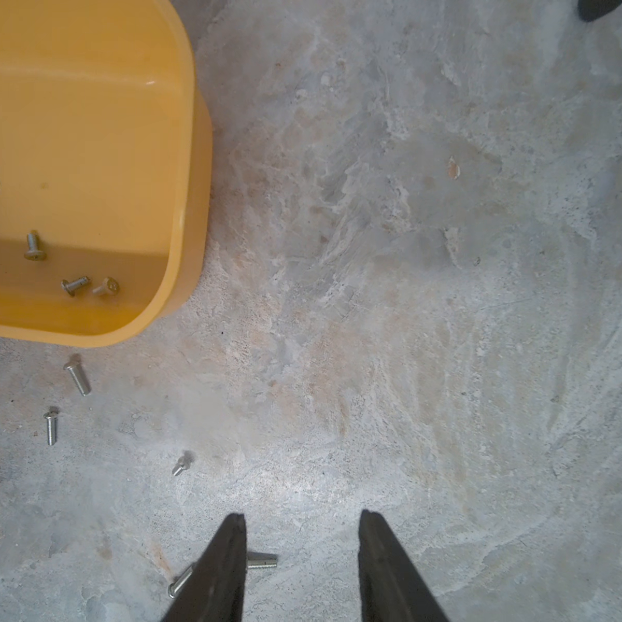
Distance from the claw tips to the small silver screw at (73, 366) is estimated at 218 millimetres.
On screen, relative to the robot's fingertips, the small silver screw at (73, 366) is higher.
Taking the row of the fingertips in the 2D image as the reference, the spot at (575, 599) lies below it.
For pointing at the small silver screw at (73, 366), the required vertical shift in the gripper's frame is down.
